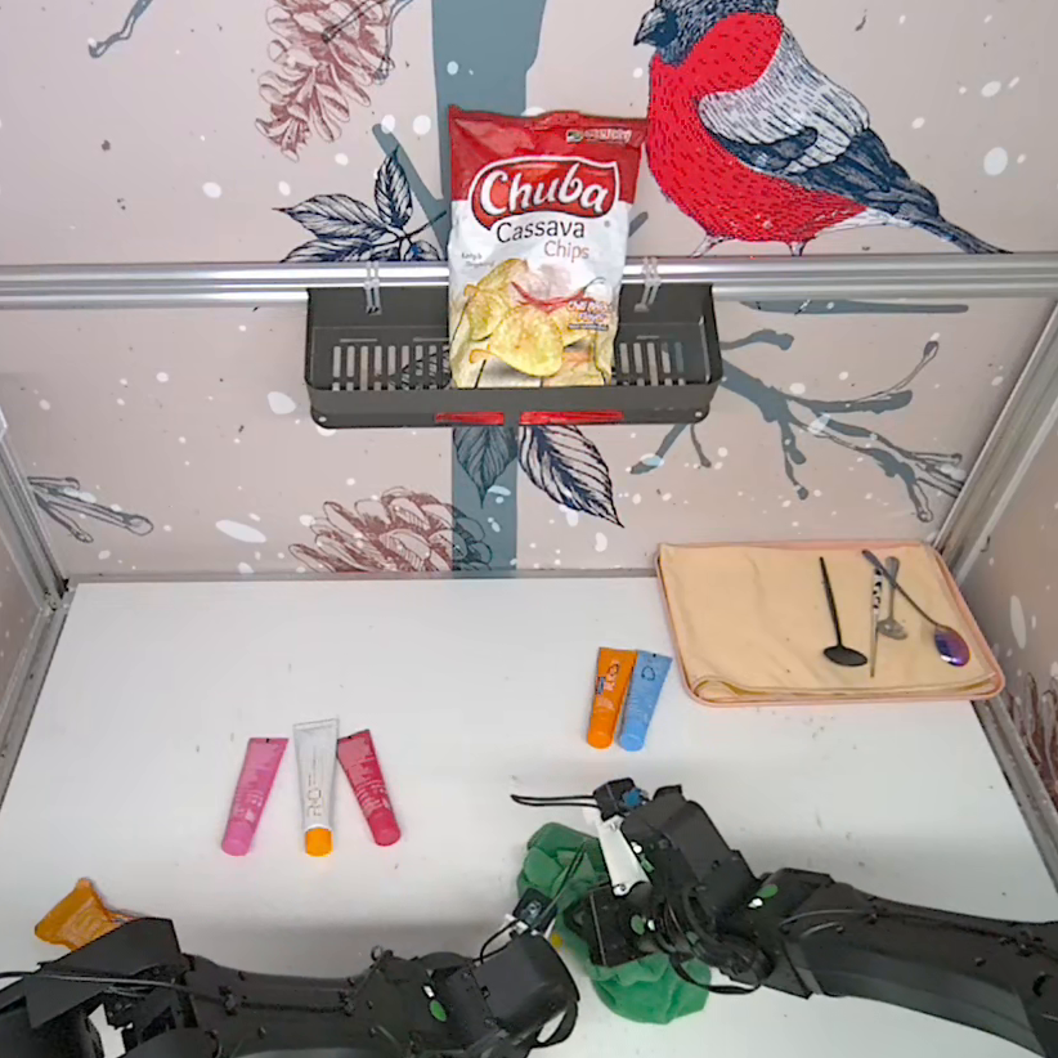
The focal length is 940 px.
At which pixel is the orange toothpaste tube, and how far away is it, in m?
(612, 685), 1.099 m
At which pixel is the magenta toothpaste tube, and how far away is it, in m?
(265, 754), 1.055 m
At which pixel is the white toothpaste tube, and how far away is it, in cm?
(315, 740), 105.7 cm
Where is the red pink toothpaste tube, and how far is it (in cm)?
(357, 751), 105.1 cm
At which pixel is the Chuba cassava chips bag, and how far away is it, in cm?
(539, 202), 86.3 cm
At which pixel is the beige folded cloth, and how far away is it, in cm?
(749, 621), 118.3 cm
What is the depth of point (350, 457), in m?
1.16
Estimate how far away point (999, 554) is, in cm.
118.0
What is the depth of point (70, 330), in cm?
101.5
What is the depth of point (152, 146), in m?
0.88
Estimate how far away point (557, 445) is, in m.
1.16
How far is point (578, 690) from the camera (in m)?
1.11
